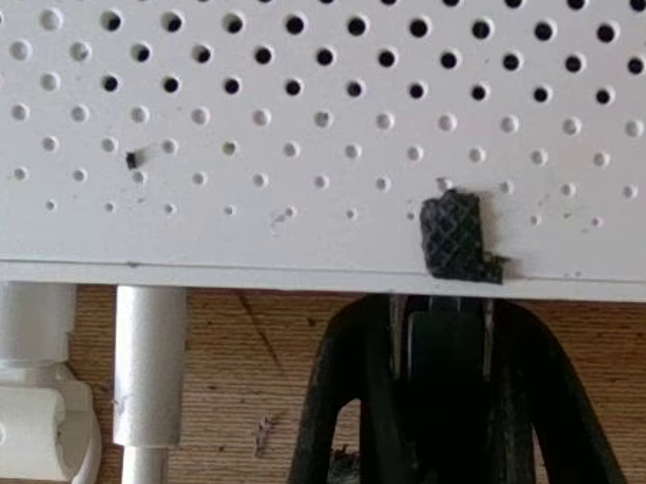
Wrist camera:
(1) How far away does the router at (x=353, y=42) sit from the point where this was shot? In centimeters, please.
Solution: About 11.2 cm.
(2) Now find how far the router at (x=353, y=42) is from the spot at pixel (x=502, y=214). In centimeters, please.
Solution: About 2.6 cm.
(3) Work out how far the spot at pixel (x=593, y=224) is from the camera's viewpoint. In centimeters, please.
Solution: About 11.1 cm.
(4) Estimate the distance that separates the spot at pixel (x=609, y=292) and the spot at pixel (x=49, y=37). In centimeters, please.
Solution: About 7.3 cm.
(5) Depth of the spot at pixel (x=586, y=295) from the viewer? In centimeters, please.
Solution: About 11.2 cm.
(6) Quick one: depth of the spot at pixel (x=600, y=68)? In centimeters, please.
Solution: About 11.1 cm.
